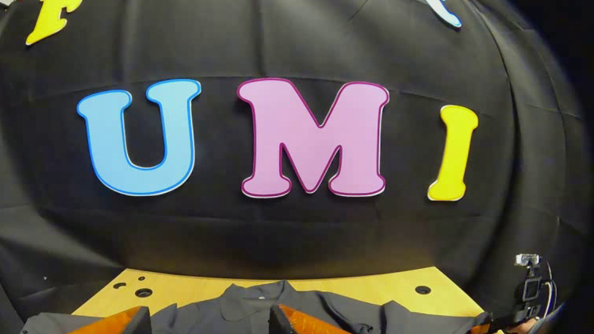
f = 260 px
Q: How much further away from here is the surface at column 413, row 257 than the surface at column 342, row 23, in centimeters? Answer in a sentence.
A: The surface at column 413, row 257 is 15.9 centimetres farther back.
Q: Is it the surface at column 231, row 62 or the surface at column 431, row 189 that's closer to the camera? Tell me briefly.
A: Closer: the surface at column 231, row 62
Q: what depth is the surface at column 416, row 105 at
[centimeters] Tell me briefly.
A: 61.3 centimetres.
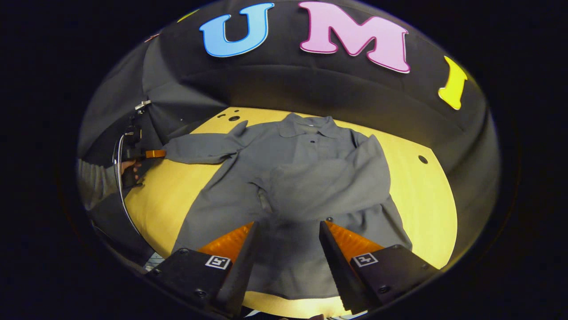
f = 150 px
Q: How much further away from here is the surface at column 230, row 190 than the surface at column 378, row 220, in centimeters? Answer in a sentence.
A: The surface at column 230, row 190 is 9.1 centimetres farther back.
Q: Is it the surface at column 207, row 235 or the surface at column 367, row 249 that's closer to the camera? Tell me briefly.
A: Closer: the surface at column 367, row 249
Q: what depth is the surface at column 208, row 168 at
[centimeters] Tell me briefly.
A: 37.9 centimetres.
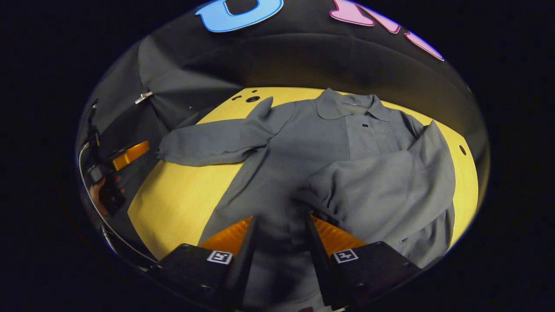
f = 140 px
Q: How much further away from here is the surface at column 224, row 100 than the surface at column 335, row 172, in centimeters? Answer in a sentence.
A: The surface at column 224, row 100 is 43.9 centimetres farther back.
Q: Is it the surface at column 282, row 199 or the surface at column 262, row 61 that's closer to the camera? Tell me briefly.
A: Closer: the surface at column 282, row 199
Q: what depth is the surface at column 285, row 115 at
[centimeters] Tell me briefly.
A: 35.1 centimetres.
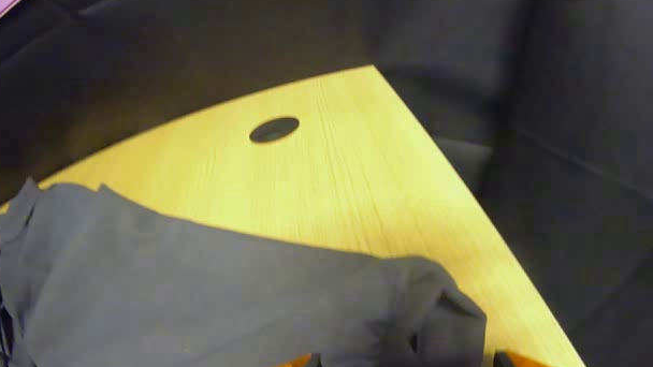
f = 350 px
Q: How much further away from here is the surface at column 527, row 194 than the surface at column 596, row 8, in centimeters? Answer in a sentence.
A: The surface at column 527, row 194 is 18.1 centimetres farther back.
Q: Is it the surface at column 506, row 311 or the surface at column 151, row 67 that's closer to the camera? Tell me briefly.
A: Closer: the surface at column 506, row 311
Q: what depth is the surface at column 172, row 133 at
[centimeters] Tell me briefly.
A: 40.8 centimetres.
